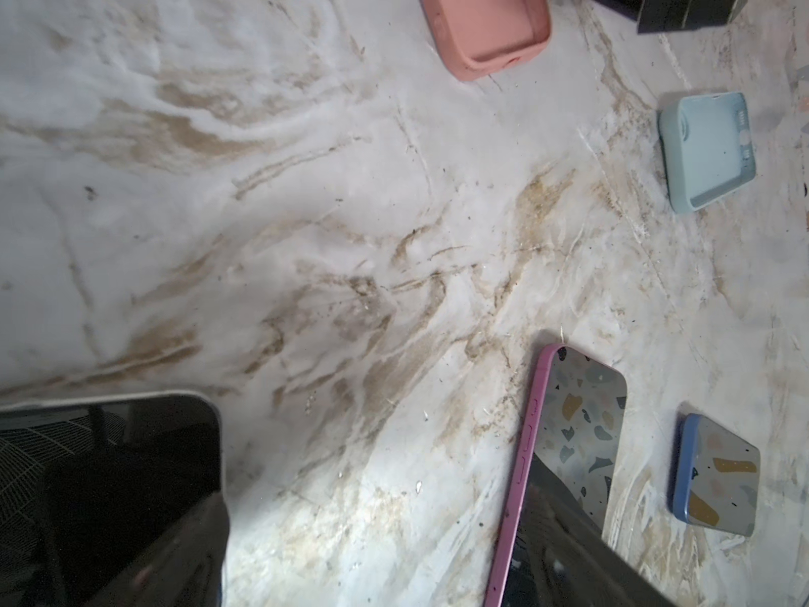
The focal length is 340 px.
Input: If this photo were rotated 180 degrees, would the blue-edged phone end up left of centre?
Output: yes
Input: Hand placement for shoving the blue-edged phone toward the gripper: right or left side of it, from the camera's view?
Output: right
